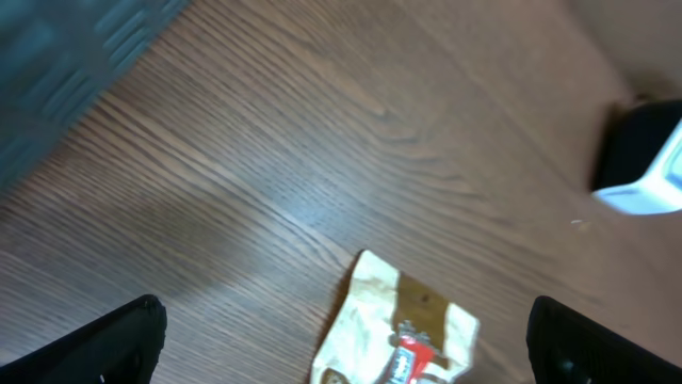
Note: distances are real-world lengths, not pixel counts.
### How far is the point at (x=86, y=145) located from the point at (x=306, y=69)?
The vector from the point at (x=86, y=145) to the point at (x=306, y=69) has a length of 16.1 cm.

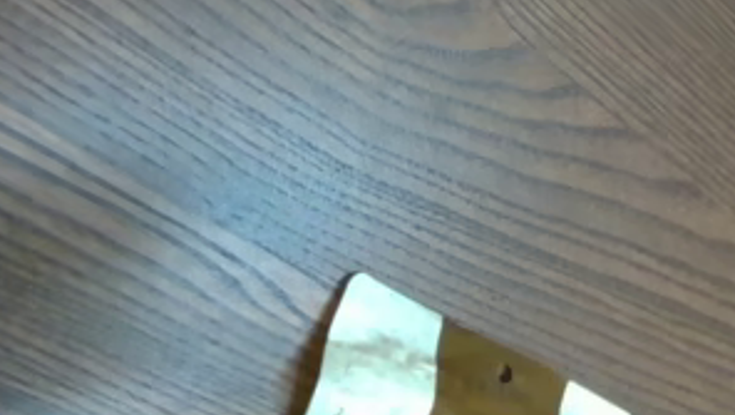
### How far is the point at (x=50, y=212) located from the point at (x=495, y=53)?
The vector from the point at (x=50, y=212) to the point at (x=495, y=53) has a length of 16.9 cm.

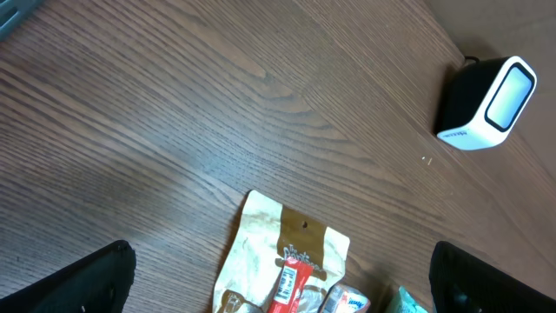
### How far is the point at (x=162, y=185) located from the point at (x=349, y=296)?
The vector from the point at (x=162, y=185) to the point at (x=349, y=296) has a length of 23.8 cm.

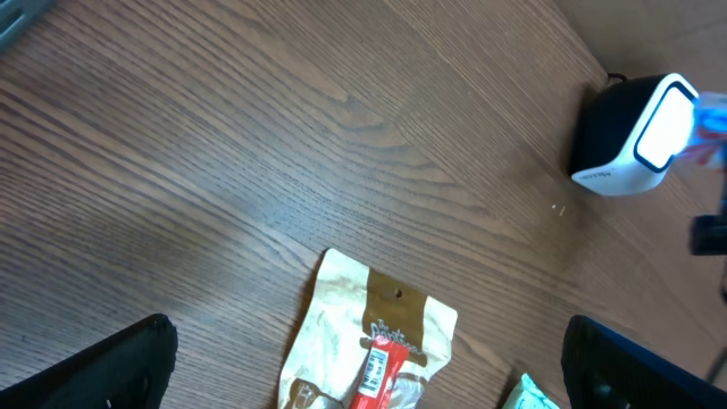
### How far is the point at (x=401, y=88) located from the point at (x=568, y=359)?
The vector from the point at (x=401, y=88) to the point at (x=568, y=359) has a length of 27.2 cm.

